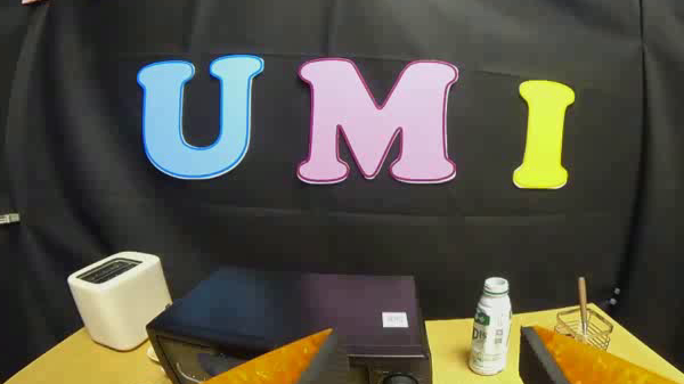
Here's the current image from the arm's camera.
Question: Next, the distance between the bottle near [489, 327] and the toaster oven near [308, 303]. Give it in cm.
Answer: 27.9

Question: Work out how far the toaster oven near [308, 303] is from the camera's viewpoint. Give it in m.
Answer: 0.477

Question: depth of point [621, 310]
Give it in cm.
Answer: 90.1

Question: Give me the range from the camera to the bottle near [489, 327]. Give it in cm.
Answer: 51.0

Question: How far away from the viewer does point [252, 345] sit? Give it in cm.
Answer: 37.0

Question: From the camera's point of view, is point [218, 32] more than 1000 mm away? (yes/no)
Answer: no

